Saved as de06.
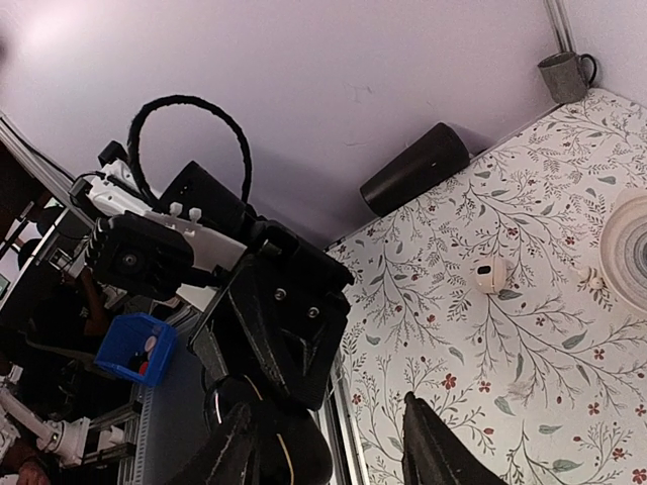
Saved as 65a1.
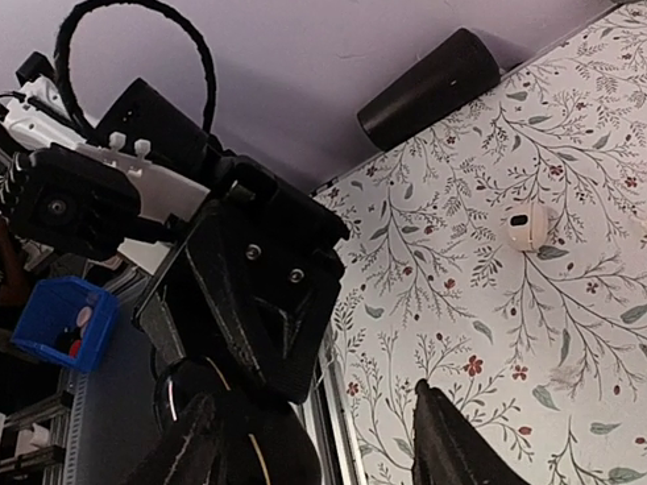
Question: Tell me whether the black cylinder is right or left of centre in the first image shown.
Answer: right

